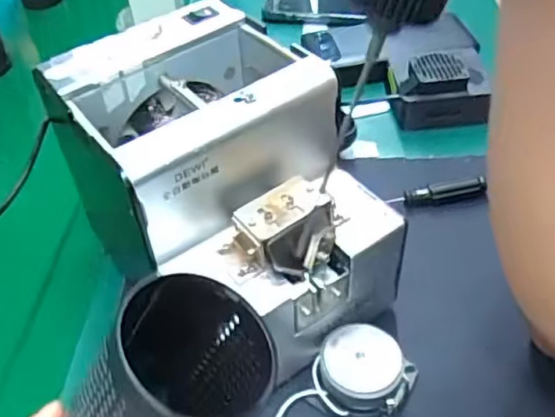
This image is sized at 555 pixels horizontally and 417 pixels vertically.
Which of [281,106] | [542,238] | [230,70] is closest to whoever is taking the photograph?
[542,238]

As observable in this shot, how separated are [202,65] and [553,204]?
209mm

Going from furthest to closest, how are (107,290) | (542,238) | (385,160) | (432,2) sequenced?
(385,160)
(107,290)
(542,238)
(432,2)

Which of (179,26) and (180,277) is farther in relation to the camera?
(179,26)

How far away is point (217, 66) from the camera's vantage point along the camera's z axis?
36.4 centimetres

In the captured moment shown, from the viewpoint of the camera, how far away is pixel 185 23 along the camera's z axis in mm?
350

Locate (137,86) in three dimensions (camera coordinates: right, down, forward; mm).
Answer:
(-81, -71, 333)

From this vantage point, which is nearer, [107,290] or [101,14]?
[107,290]

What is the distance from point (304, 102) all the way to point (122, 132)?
11.9 cm

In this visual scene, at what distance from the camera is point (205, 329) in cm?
23.3

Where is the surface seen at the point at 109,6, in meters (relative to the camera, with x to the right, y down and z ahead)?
(-0.283, -0.339, 0.959)

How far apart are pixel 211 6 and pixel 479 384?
0.27 meters

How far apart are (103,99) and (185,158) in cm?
8.4

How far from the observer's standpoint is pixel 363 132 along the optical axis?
0.51 meters

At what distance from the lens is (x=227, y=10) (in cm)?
35.7

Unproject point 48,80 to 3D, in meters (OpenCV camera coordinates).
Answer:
(-0.127, -0.071, 0.316)

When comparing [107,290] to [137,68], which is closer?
[137,68]

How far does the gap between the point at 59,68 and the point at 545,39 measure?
24.3 cm

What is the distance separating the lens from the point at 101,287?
415mm

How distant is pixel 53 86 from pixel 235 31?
0.11 meters

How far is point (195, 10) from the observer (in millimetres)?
359

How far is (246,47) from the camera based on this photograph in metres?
0.36

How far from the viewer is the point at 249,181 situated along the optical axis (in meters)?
0.32
